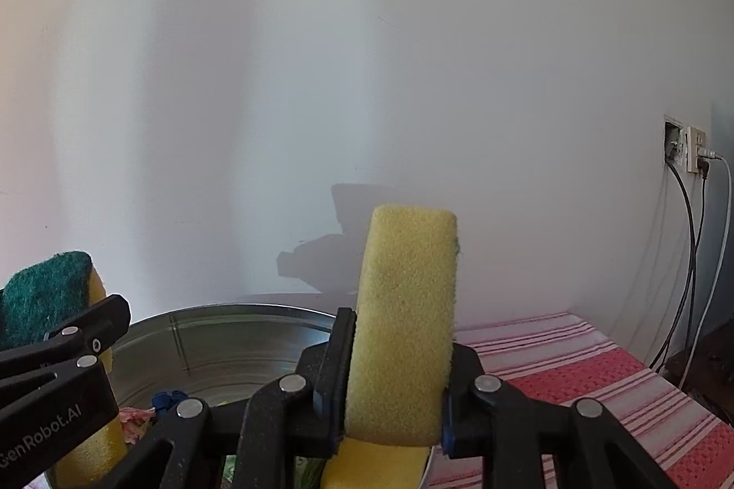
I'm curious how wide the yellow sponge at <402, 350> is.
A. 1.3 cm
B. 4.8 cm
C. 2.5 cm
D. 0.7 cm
C
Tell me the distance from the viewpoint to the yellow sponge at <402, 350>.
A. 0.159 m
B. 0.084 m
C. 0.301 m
B
